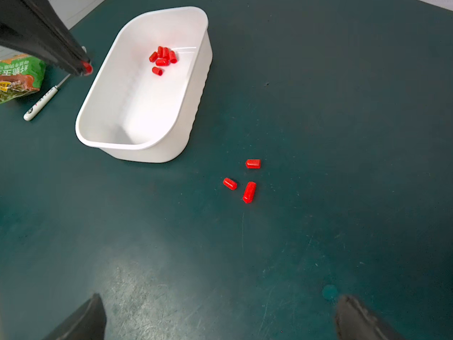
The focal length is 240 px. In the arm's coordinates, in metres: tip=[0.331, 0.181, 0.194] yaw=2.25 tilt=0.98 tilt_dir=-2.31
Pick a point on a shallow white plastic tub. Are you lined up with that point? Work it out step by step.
Shallow white plastic tub: pixel (137, 114)
Going straight down, the gripper lands at: (255, 316)
Offset right in the picture ~ -0.187 m
Offset up in the picture ~ 0.291 m
Picture right, in the arm's axes = (cos(yaw), sin(yaw)) = (cos(2.25), sin(2.25)) = (-0.628, 0.778)
Picture up, in the arm's axes = (-sin(yaw), cos(yaw)) = (-0.778, -0.628)
Move = offset right * picture right + offset up * picture up = -0.187 * (-0.628, 0.778) + 0.291 * (-0.778, -0.628) = (-0.109, -0.328) m
Goal = tip + move = (0.331, 0.181) + (-0.109, -0.328) = (0.222, -0.147) m
Length of the move = sqrt((-0.109)**2 + (-0.328)**2) = 0.346 m
Lined up (within 0.02 m)? 0.346 >= 0.02, so no
